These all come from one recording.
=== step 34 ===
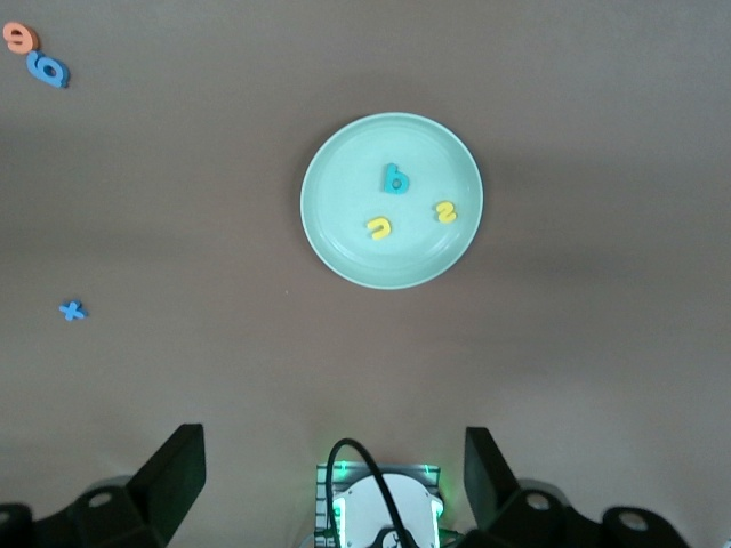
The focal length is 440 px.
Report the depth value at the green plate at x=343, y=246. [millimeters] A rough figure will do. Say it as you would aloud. five hundred seventeen millimetres
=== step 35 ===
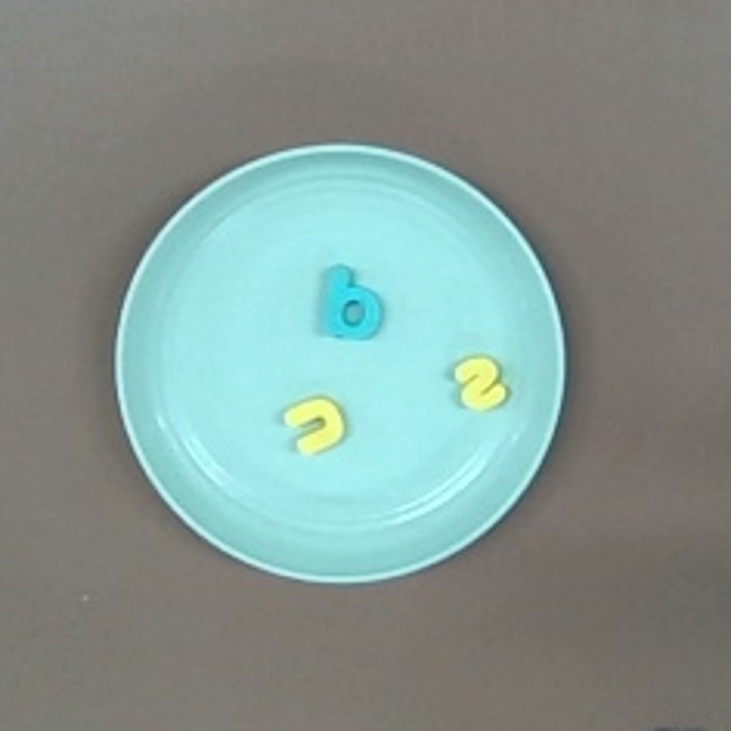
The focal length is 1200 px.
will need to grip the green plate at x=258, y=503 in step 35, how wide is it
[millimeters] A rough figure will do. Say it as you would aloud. two hundred millimetres
